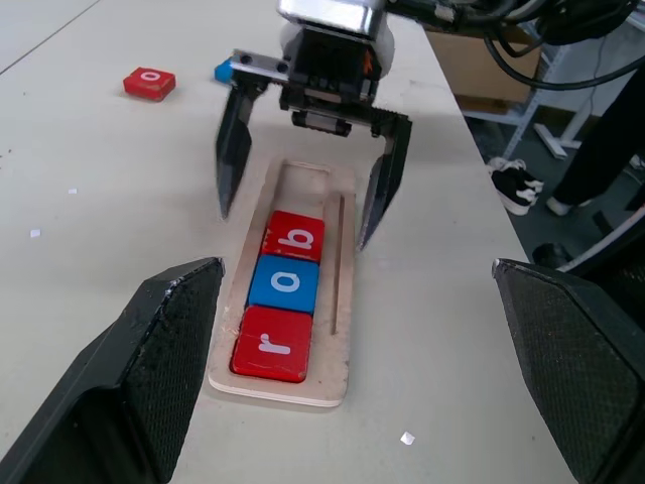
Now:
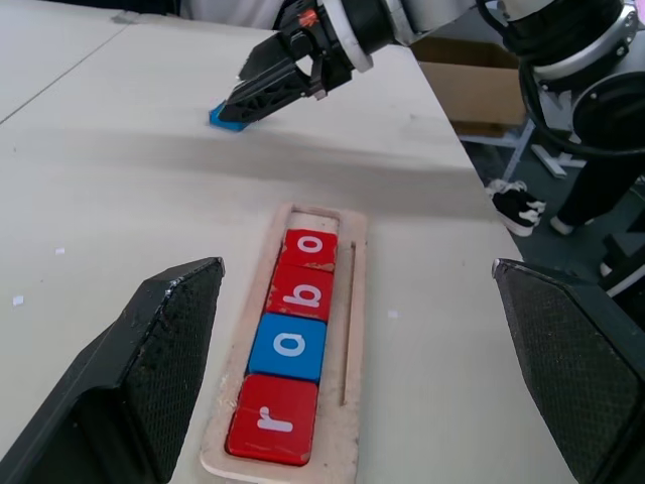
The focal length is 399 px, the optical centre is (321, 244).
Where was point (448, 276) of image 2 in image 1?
[438, 231]
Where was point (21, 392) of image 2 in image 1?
[42, 312]
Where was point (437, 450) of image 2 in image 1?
[418, 377]
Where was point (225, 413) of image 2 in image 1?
[228, 339]
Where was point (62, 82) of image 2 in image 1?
[67, 34]
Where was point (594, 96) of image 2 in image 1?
moved
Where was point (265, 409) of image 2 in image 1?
[265, 336]
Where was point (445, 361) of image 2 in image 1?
[430, 304]
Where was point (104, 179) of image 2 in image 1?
[111, 129]
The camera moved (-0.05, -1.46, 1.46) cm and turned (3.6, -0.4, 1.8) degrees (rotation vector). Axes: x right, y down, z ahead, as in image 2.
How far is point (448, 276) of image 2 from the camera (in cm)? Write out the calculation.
Match in image 1: (438, 231)
Lens distortion: small
Corrected for the turn = (438, 231) rotated by (-3.6, 0.4, -1.8) degrees = (441, 252)
Shift in y = 252 - 276 = -24 px
Pixels from centre = 252 - 244 = 8 px
Depth = (focal length · move down - pixels from centre · move ahead) / shift = (399 · (-1.46) - 8 · 1.46) / (-24) = (-582.54 - 11.68) / (-24) = -594.22 / (-24) = 24.8 cm
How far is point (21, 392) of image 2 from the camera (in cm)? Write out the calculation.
Match in image 1: (42, 312)
Lens distortion: small
Corrected for the turn = (42, 312) rotated by (-3.6, 0.4, -1.8) degrees = (45, 347)
Shift in y = 347 - 392 = -45 px
Pixels from centre = 347 - 244 = 103 px
Depth = (focal length · move down - pixels from centre · move ahead) / shift = (399 · (-1.46) - 103 · 1.46) / (-45) = (-582.54 - 150.38) / (-45) = -732.92 / (-45) = 16.3 cm
